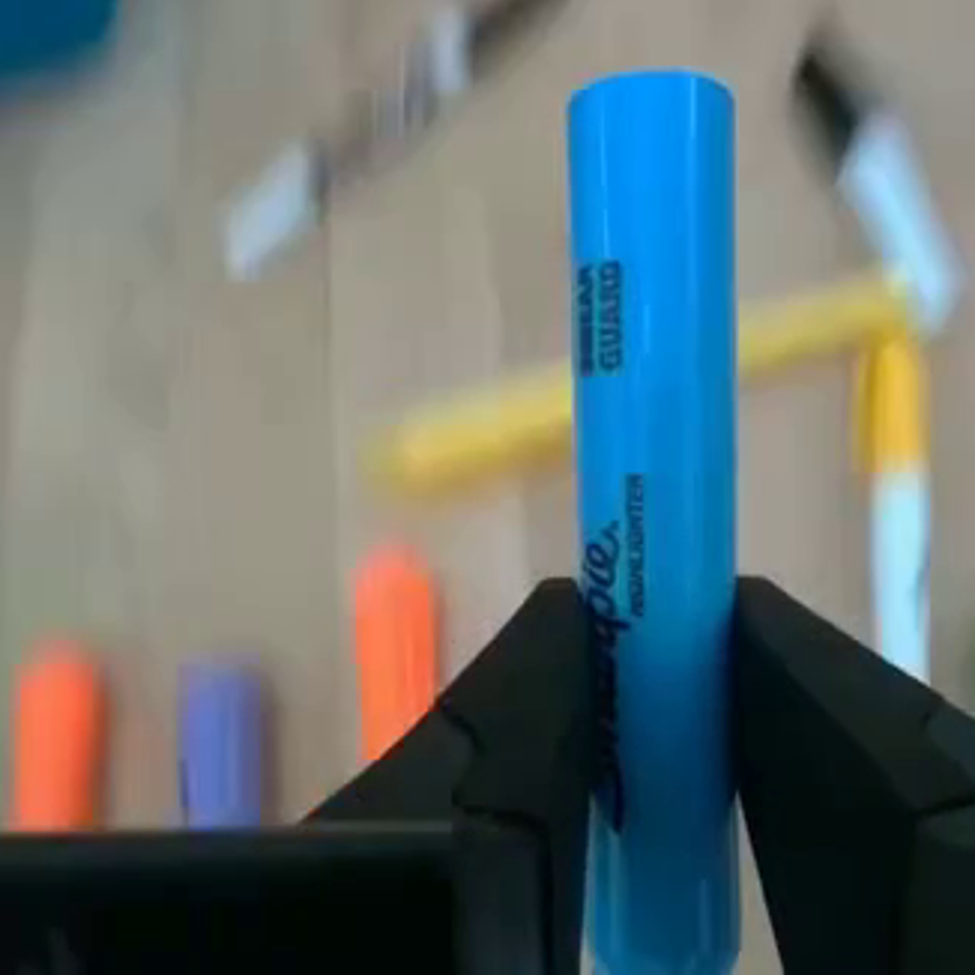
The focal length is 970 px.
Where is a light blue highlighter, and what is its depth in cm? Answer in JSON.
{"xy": [653, 408], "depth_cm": 9.2}
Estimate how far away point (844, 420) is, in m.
0.23
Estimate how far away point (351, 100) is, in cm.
28.6
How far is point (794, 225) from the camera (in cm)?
24.6
